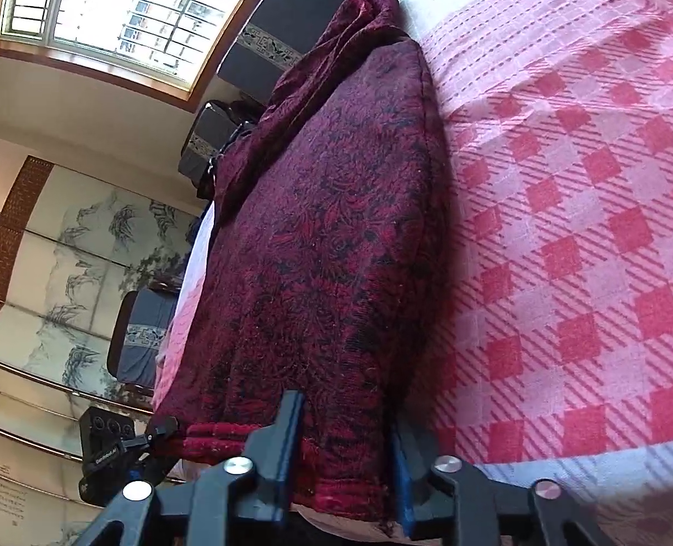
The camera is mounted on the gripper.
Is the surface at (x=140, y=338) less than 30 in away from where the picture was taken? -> no
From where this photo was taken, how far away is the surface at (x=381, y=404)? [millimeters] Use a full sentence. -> The surface at (x=381, y=404) sits 103 mm from the camera.
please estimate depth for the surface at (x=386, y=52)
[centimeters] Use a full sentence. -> From the viewpoint of this photo, the surface at (x=386, y=52) is 24.1 cm away.
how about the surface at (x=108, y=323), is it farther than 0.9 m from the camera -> yes
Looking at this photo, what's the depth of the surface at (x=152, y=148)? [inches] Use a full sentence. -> The surface at (x=152, y=148) sits 75.2 in from the camera.
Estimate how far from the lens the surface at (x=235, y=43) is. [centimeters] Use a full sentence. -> The surface at (x=235, y=43) lies at roughly 124.4 cm from the camera.
